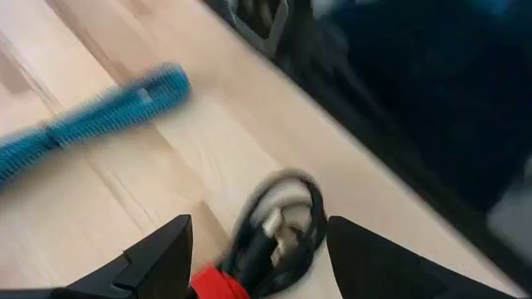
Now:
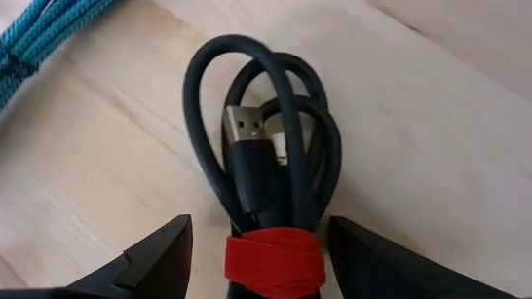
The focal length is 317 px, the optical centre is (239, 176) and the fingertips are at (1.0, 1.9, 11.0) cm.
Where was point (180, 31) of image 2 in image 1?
[170, 154]
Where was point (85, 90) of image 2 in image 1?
[90, 171]
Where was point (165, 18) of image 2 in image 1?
[160, 144]
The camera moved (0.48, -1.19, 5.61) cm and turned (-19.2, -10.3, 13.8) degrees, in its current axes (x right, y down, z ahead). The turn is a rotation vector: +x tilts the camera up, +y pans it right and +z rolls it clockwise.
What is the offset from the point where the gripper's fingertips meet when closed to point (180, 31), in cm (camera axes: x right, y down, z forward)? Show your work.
Match in image 1: (170, 154)
Lens distortion: small
With the camera's turn undone = (170, 154) rotated by (19.2, 10.3, -13.8) degrees = (208, 55)
Parallax in x = 208 - 180 = 28 px
Pixels from centre = 208 - 239 = -31 px
Depth = (focal length * move right - pixels from centre * move ahead) / parallax = (317 * 0.48 - (-31) * 5.61) / 28 = (152.16 - (-173.91)) / 28 = 326.07 / 28 = 11.6 cm
Right of the camera = (x - centre x) * depth / focal length = (180 - 239) * 11.6 / 317 = -2.2 cm
Down from the camera = (y - centre y) * depth / focal length = (31 - 176) * 11.6 / 317 = -5.3 cm
From the fingertips = (right, down, depth) - fingertips = (-2.2, -5.3, 11.6) - (1.0, 1.9, 11.0) = (-3.2, -7.2, 0.6) cm
Between the fingers? no
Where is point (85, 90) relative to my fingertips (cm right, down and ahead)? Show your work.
Match in image 1: (90, 171)
Lens distortion: small
With the camera's turn undone = (90, 171) rotated by (19.2, 10.3, -13.8) degrees = (140, 94)
Parallax in x = 140 - 85 = 55 px
Pixels from centre = 140 - 239 = -99 px
Depth = (focal length * move right - pixels from centre * move ahead) / parallax = (317 * 0.48 - (-99) * 5.61) / 55 = (152.16 - (-555.39)) / 55 = 707.55 / 55 = 12.9 cm
Right of the camera ~ -6.4 cm
Down from the camera ~ -3.6 cm
From the fingertips = (right, down, depth) - fingertips = (-6.4, -3.6, 12.9) - (1.0, 1.9, 11.0) = (-7.4, -5.5, 1.9) cm
Between the fingers? no
